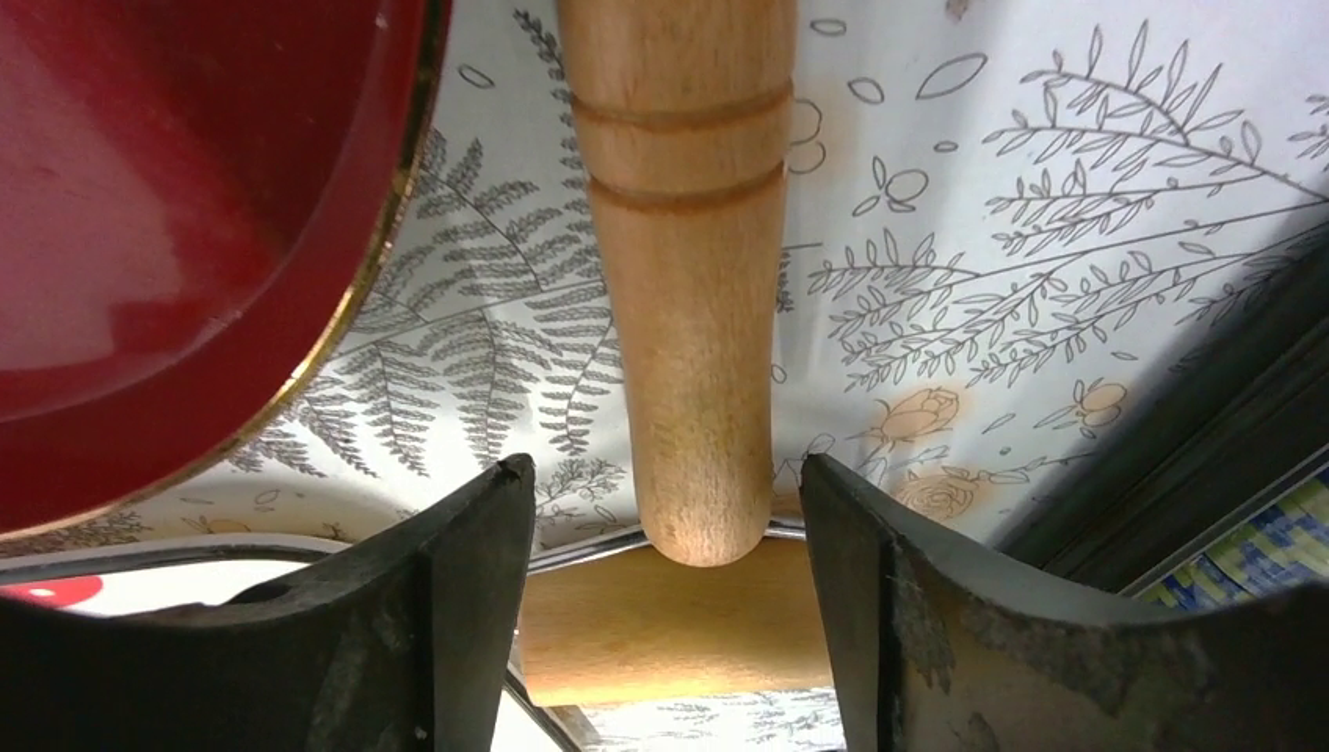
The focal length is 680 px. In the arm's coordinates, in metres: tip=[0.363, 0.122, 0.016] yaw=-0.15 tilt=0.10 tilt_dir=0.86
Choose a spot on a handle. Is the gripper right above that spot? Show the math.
Handle: pixel (680, 63)
Going straight down, the gripper lands at: (667, 467)
Error right in the image ≈ 0.002 m
Error up in the image ≈ 0.088 m
Image right, in the arm's axes = (cos(yaw), sin(yaw)) = (cos(-0.15), sin(-0.15)) = (0.989, -0.149)
Image up, in the arm's axes = (-sin(yaw), cos(yaw)) = (0.149, 0.989)
Move = error right · image right + error up · image up = 0.002 · (0.989, -0.149) + 0.088 · (0.149, 0.989) = (0.015, 0.087) m
New position = tip + move = (0.363, 0.122) + (0.015, 0.087) = (0.378, 0.209) m
Length of the move = √(0.015² + 0.087²) = 0.088 m
Lined up (within 0.02 m)? 0.088 ≥ 0.02, so no
